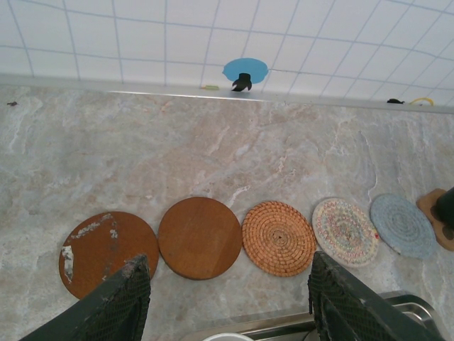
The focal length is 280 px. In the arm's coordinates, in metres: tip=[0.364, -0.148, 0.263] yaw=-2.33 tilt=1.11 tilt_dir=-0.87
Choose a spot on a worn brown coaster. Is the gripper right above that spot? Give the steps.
Worn brown coaster: pixel (109, 238)
Where the gripper would land: (178, 336)
Error right in the image ≈ -0.092 m
Error up in the image ≈ 0.100 m
Image right, in the arm's axes = (cos(yaw), sin(yaw)) = (cos(-2.33), sin(-2.33)) = (-0.688, -0.725)
Image up, in the arm's axes = (-sin(yaw), cos(yaw)) = (0.725, -0.688)
Move = error right × image right + error up × image up = -0.092 × (-0.688, -0.725) + 0.100 × (0.725, -0.688) = (0.136, -0.002) m
New position = tip + move = (0.364, -0.148) + (0.136, -0.002) = (0.500, -0.150) m
Distance to move = √(0.136² + (-0.002)²) = 0.136 m
Lined up (within 0.02 m)? 0.136 ≥ 0.02, so no
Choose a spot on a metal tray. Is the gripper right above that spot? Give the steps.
Metal tray: pixel (291, 327)
Where the gripper would land: (178, 336)
Error right in the image ≈ 0.129 m
Error up in the image ≈ 0.011 m
Image right, in the arm's axes = (cos(yaw), sin(yaw)) = (cos(-2.33), sin(-2.33)) = (-0.688, -0.725)
Image up, in the arm's axes = (-sin(yaw), cos(yaw)) = (0.725, -0.688)
Move = error right × image right + error up × image up = 0.129 × (-0.688, -0.725) + 0.011 × (0.725, -0.688) = (-0.081, -0.101) m
New position = tip + move = (0.364, -0.148) + (-0.081, -0.101) = (0.283, -0.249) m
Distance to move = √((-0.081)² + (-0.101)²) = 0.129 m
Lined up (within 0.02 m)? 0.129 ≥ 0.02, so no
